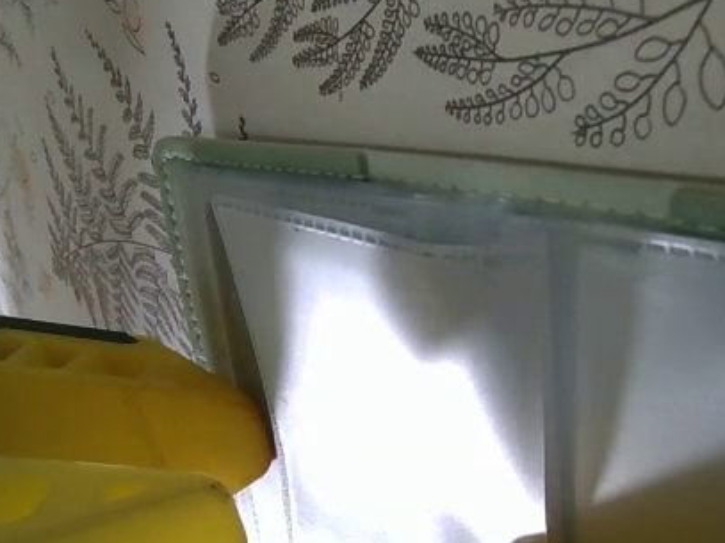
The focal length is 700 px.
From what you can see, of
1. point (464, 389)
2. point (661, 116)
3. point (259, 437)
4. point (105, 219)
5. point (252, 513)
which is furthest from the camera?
point (105, 219)

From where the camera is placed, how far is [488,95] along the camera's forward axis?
79 millimetres

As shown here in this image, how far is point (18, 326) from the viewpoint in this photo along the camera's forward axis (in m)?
0.145

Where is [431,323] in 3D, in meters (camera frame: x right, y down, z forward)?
(0.009, 0.007, 0.089)

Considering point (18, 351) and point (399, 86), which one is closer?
point (399, 86)

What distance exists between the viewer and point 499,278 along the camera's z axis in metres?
0.079

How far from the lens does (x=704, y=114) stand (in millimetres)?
61

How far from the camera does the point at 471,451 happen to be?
0.292ft

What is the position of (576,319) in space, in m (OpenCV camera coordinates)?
(0.023, 0.005, 0.073)

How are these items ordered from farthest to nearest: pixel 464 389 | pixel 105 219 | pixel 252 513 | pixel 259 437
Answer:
pixel 105 219 > pixel 252 513 > pixel 259 437 > pixel 464 389

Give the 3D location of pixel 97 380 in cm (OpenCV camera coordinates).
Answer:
(-4.7, 1.9, 12.4)

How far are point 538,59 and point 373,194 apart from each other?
2.8 cm

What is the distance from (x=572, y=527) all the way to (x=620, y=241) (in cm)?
3.6

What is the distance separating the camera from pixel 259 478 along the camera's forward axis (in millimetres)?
133

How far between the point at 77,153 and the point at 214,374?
96 millimetres

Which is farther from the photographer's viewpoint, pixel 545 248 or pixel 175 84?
pixel 175 84

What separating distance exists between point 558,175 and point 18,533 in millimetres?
74

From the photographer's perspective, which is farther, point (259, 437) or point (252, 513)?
point (252, 513)

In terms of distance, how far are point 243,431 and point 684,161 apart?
9.2cm

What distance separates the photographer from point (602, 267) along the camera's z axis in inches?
2.73

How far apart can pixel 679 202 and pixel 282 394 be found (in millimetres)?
79

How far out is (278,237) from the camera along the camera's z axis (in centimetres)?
11.1

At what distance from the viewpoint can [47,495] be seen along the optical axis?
9.0 centimetres
